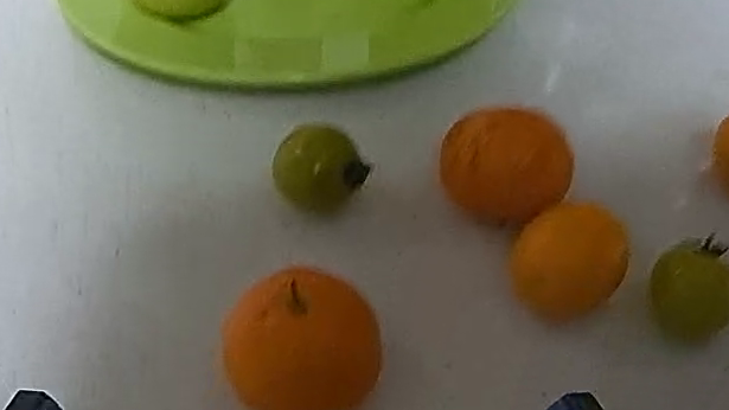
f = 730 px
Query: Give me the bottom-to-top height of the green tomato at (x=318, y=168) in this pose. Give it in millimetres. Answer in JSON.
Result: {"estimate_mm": 24}
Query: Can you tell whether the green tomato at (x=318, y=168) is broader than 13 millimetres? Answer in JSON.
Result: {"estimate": true}
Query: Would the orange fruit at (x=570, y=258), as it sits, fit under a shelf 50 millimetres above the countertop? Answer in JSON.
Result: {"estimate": true}
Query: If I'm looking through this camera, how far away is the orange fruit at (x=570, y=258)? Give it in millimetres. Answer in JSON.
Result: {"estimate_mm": 195}
